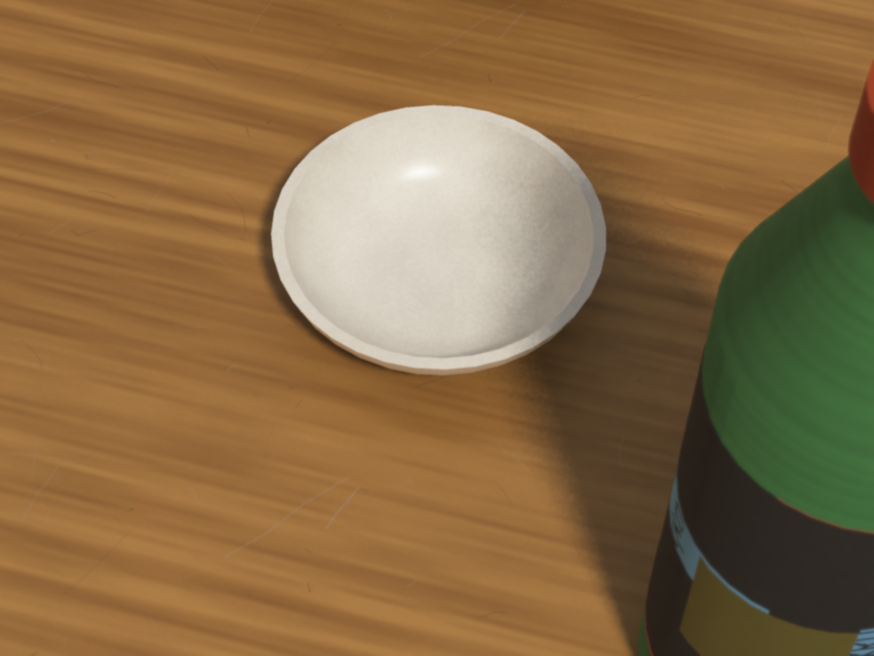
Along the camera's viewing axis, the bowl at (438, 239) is 45.0 cm out.
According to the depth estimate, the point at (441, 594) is 39.8 cm from the camera.
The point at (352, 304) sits 43.7 cm from the camera.
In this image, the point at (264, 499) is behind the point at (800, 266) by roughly 14.0 cm.
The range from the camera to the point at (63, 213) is 45.8 cm.
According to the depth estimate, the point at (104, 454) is 41.7 cm from the camera.
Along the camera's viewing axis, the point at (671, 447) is 42.0 cm out.
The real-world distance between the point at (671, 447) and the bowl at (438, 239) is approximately 7.9 cm.
